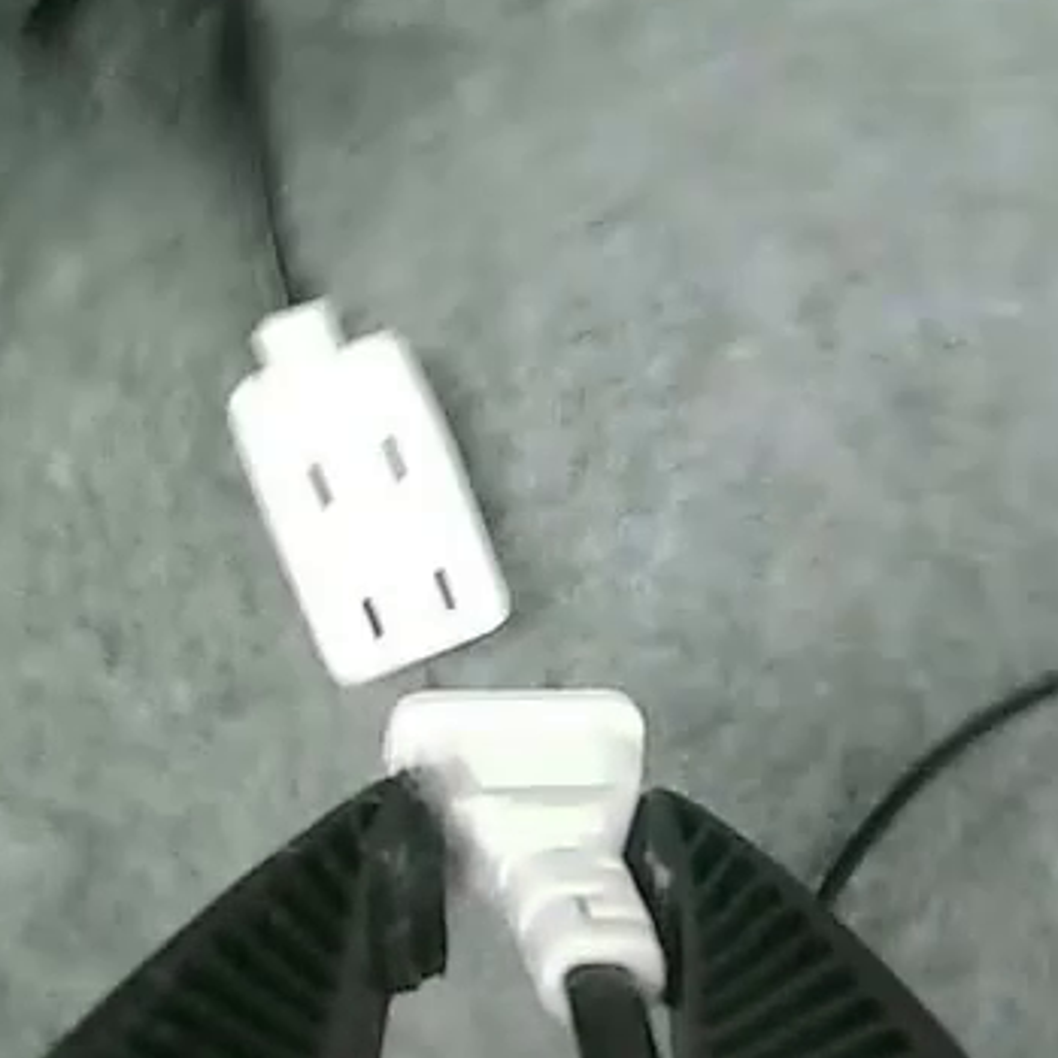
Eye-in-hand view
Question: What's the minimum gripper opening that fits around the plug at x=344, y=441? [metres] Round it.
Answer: about 0.03 m

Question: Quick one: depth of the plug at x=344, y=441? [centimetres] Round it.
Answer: about 21 cm

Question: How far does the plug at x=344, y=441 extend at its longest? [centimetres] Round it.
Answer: about 6 cm

